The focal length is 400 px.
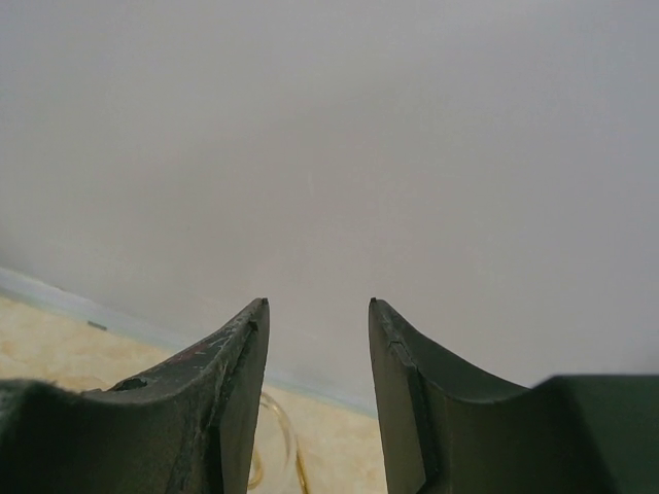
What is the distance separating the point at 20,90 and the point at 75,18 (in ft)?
0.342

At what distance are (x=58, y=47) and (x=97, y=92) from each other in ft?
0.147

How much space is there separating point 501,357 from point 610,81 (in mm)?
343

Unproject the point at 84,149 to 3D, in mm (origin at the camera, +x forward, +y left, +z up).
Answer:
(421, 257, 106)

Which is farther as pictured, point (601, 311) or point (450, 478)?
point (601, 311)

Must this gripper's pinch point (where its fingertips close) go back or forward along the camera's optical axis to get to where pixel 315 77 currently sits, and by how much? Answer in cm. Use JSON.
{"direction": "forward", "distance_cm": 20.1}

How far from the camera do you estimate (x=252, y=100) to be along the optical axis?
369 mm

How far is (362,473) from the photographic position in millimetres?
522

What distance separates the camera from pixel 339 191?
0.414 m

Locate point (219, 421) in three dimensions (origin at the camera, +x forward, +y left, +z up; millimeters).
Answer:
(77, 21, -33)

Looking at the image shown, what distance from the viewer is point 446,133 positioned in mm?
364

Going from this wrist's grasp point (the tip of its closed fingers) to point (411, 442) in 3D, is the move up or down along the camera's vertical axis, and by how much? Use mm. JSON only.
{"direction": "down", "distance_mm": 18}

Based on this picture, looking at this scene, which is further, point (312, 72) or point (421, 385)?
point (312, 72)

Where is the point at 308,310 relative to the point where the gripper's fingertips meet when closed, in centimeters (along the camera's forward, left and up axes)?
(36.9, 2.3, -5.7)

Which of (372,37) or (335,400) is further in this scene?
(335,400)

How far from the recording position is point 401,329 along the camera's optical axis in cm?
11.0

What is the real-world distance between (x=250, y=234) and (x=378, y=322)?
1.169 ft

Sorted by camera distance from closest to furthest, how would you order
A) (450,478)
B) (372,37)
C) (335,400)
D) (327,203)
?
(450,478) → (372,37) → (327,203) → (335,400)

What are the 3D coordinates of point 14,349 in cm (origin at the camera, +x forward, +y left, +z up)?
(48.0, 37.8, -11.9)

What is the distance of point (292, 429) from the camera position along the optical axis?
20.95 inches

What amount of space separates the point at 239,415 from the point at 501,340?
48.2 centimetres

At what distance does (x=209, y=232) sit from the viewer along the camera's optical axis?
465 millimetres

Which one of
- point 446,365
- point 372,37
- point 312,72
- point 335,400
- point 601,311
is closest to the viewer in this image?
point 446,365

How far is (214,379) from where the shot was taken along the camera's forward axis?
3.10 inches

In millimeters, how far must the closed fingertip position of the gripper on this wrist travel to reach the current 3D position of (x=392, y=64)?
263

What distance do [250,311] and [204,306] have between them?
43.7cm

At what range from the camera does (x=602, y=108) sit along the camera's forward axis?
0.335m
